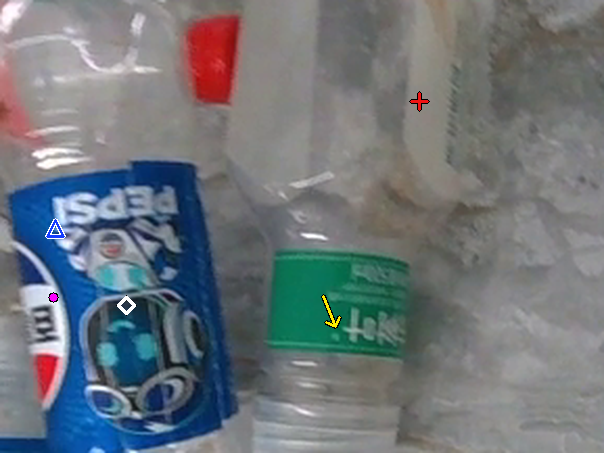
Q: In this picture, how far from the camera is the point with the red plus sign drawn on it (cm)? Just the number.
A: 21.6
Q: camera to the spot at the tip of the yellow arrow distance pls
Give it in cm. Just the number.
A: 21.3
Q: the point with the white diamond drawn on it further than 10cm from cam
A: Yes
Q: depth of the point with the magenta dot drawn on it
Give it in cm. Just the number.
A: 22.4
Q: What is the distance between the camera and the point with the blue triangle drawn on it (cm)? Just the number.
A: 22.4
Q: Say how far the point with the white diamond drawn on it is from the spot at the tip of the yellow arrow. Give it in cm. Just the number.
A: 5.7
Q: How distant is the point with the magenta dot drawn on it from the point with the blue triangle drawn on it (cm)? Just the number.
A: 1.9
